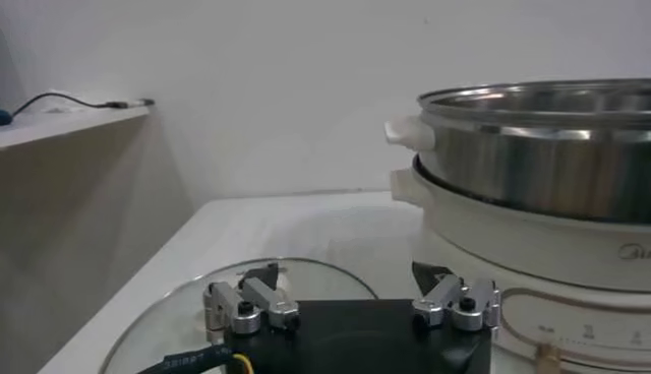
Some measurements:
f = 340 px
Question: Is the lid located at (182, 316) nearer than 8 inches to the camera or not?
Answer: Nope.

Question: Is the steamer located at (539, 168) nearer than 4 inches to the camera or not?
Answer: Nope.

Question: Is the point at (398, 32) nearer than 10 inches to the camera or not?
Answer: Nope.

